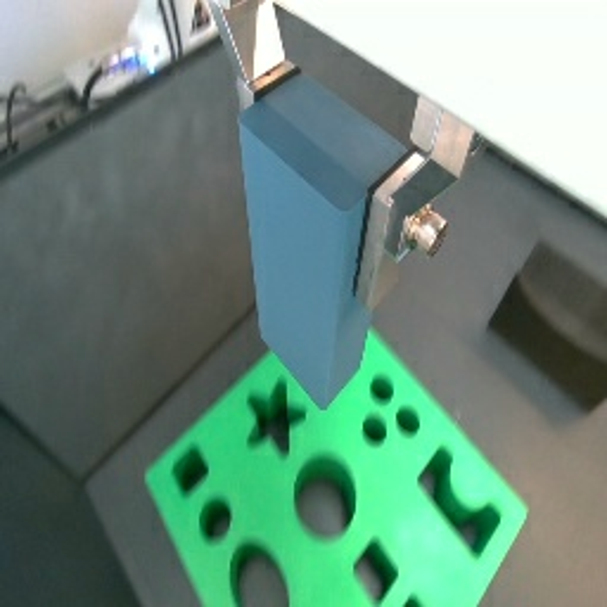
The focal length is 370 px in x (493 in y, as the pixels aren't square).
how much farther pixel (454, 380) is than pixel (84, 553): 10.5 centimeters
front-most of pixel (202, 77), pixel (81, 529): Pixel (81, 529)
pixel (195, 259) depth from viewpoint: 41.0 centimeters
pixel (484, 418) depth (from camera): 38.9 centimeters
